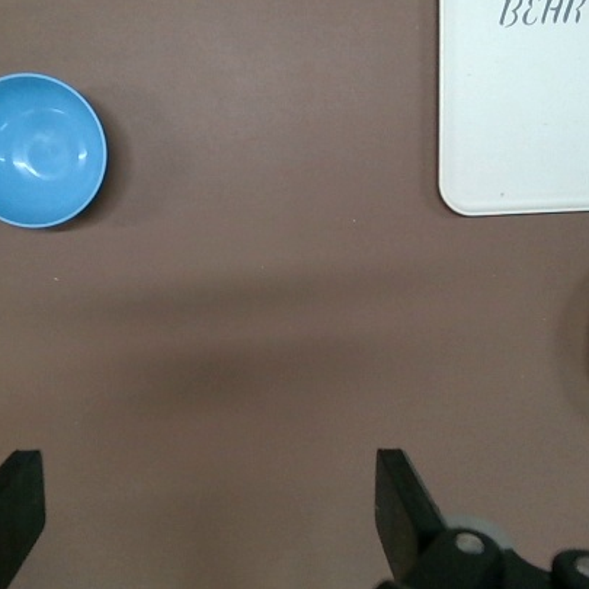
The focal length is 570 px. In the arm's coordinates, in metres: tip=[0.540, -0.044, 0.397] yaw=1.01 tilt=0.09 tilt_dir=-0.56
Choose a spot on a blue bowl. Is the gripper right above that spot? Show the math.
Blue bowl: at (31, 146)
Where the gripper would land: (237, 239)
Gap right in the image: about -0.192 m
Gap up in the image: about 0.094 m
Image right, in the arm's axes = (cos(yaw), sin(yaw)) = (cos(1.01), sin(1.01)) = (0.532, 0.847)
Image up, in the arm's axes = (-sin(yaw), cos(yaw)) = (-0.847, 0.532)
Move = gap right * image right + gap up * image up = -0.192 * (0.532, 0.847) + 0.094 * (-0.847, 0.532) = (-0.182, -0.113) m
Goal = tip + move = (0.540, -0.044) + (-0.182, -0.113) = (0.358, -0.157) m
Distance to move = sqrt((-0.182)^2 + (-0.113)^2) = 0.214 m
Lined up (within 0.02 m)? 0.214 >= 0.02, so no
